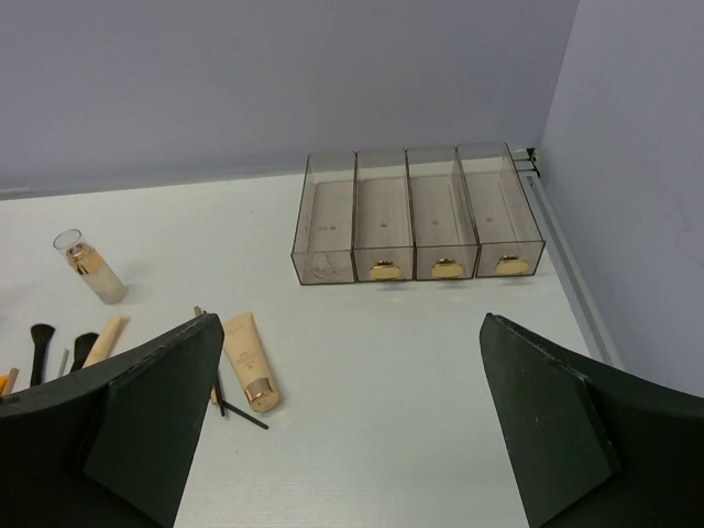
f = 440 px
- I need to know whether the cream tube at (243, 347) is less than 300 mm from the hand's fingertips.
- no
